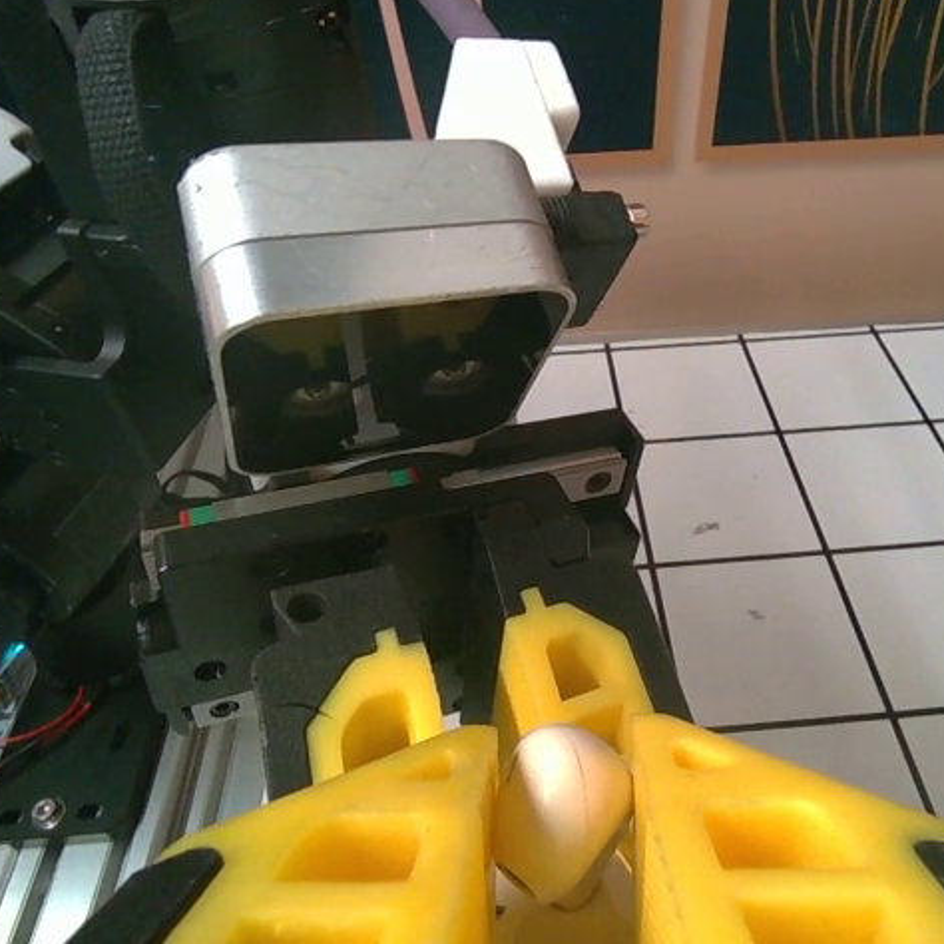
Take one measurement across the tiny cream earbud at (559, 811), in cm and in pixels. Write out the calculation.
Actual span ≈ 1.8 cm
Edges: (525, 889), (593, 735)
Span in the image = √((593 - 525)² + (889 - 735)²) = 168 px
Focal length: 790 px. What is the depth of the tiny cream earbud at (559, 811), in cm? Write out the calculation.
Distance = focal length × actual span / span in the image = 790 × 1.8 / 168 = 8.5 cm
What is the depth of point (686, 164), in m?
0.571
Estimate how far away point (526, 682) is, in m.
0.122
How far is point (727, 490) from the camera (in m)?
0.479
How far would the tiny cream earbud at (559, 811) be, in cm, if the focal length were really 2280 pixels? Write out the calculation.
Distance = focal length × actual span / span in the image = 2280 × 1.8 / 168 = 24.4 cm
